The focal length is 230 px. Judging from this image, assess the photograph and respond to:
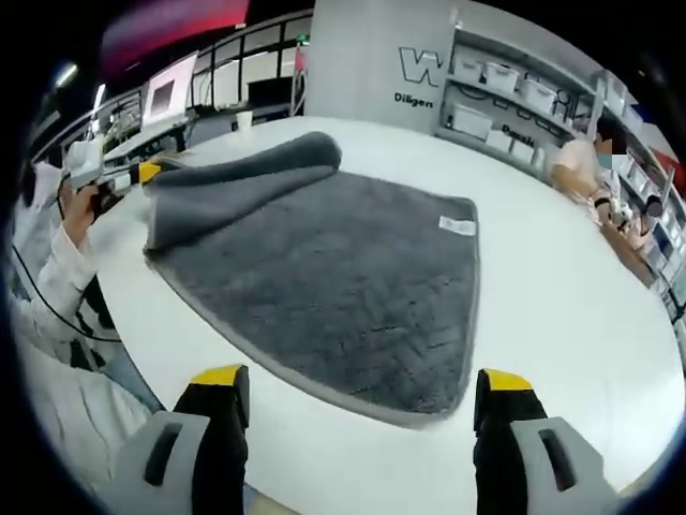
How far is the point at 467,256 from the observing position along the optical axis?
0.809 ft

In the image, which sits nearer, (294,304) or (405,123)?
(294,304)

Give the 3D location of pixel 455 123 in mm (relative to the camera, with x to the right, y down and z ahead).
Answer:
(1089, -1542, 1929)

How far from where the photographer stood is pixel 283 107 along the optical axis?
94.25 inches

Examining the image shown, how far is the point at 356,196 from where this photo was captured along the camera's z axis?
32.7 centimetres

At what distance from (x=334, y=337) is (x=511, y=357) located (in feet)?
0.543

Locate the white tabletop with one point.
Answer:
(557, 322)

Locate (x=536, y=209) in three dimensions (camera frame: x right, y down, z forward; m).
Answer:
(0.485, -0.151, 0.448)

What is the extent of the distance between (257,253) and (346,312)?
11.6 centimetres

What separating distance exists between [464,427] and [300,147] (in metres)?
0.447

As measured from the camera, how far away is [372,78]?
218.3cm

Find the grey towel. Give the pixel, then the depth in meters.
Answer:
(332,267), 0.217 meters

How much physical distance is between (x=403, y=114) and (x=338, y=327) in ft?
10.097

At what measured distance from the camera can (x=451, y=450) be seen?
4.34 inches

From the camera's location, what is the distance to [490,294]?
219mm

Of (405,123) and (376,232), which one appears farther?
(405,123)

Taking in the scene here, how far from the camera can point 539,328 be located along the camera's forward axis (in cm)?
18.7

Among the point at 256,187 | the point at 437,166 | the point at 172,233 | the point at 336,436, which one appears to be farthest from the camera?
the point at 437,166

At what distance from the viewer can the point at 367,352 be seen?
0.158m
